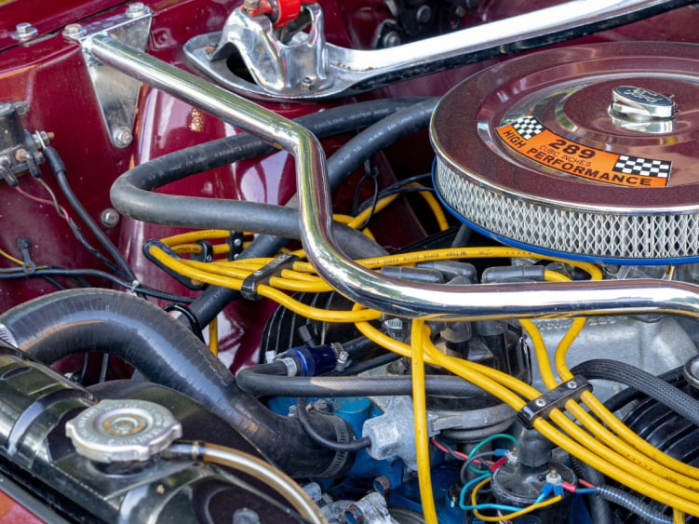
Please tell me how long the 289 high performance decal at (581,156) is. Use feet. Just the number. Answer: 0.5
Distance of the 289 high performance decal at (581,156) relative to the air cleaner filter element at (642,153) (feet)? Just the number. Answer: 0.2
